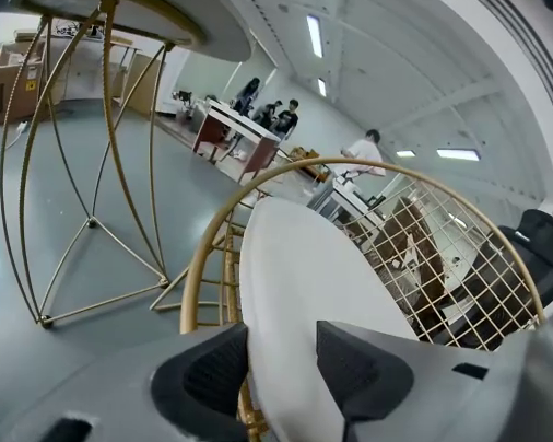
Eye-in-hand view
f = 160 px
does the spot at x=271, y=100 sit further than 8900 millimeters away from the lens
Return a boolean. False
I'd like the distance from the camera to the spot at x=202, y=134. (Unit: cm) 136.1
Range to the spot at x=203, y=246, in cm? 15.2
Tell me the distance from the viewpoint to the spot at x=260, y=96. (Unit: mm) 5252
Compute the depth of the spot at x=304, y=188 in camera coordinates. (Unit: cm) 394.3
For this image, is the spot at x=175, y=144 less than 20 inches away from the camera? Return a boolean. False
